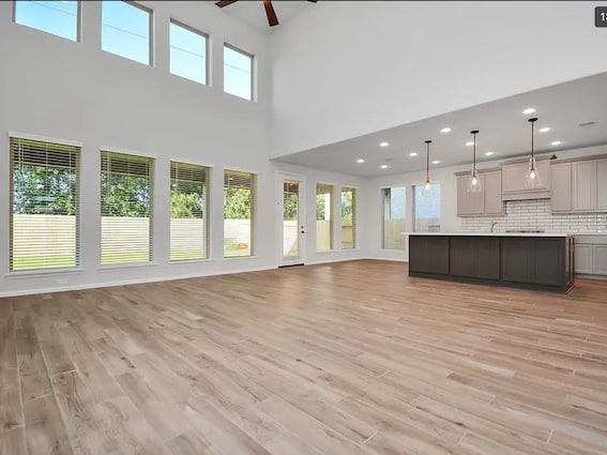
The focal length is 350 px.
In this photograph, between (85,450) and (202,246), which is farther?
(202,246)

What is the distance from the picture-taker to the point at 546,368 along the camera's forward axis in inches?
92.6

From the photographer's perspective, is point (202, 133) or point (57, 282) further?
point (202, 133)

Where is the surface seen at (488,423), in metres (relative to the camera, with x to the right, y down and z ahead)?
(0.93, 0.99, 1.74)

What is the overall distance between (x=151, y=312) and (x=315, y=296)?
2.06 meters

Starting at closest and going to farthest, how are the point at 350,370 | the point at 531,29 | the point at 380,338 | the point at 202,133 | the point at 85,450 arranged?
1. the point at 85,450
2. the point at 350,370
3. the point at 380,338
4. the point at 531,29
5. the point at 202,133

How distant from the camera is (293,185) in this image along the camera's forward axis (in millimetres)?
8864

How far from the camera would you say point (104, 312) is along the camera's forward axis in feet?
12.9

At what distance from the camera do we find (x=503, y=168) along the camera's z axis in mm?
7305

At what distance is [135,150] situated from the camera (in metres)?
6.04

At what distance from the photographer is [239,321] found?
351cm

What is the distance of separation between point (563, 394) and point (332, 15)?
688 centimetres

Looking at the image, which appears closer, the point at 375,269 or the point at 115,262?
the point at 115,262

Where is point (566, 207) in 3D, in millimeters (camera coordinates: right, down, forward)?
(4629, -356, 6057)

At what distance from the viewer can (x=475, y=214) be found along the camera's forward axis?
8062 mm

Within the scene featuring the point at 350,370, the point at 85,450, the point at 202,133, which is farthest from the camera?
the point at 202,133

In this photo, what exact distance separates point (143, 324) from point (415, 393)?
8.55ft

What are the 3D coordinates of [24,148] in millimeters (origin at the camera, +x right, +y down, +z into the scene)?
(-4044, -1146, 5100)

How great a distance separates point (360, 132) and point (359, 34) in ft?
5.57

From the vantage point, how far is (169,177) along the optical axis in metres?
6.45

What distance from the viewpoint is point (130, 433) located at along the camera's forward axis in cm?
168

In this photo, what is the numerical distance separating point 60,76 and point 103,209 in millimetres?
2090

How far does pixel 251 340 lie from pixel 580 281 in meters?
6.21
